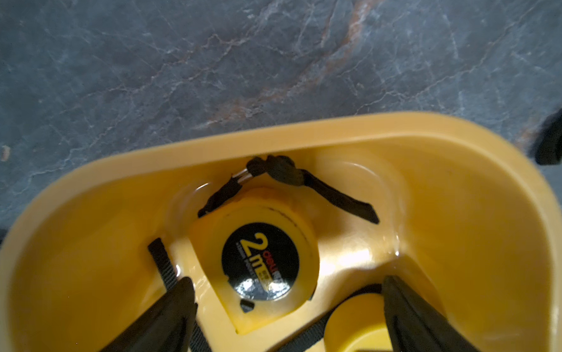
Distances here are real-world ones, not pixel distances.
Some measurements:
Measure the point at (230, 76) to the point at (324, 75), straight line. Approximately 4.9 centimetres.
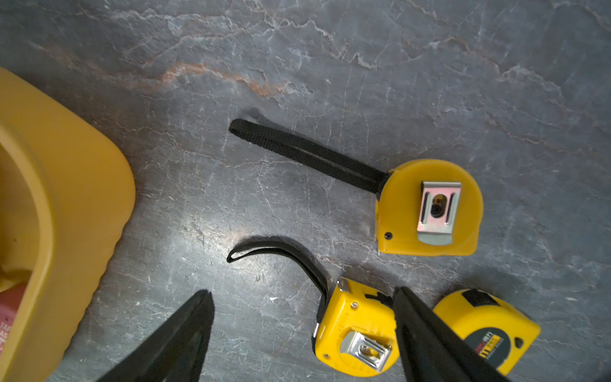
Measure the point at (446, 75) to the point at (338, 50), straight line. Approximately 7.1 centimetres.
